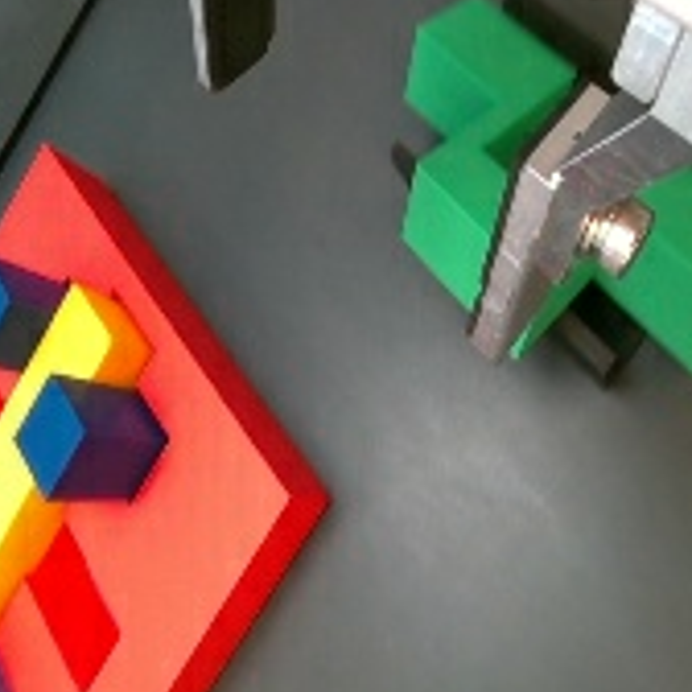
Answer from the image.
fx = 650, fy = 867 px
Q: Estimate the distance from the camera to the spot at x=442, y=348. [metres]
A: 0.332 metres
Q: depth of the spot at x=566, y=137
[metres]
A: 0.109 metres
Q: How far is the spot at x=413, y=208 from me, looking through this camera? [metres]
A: 0.259 metres
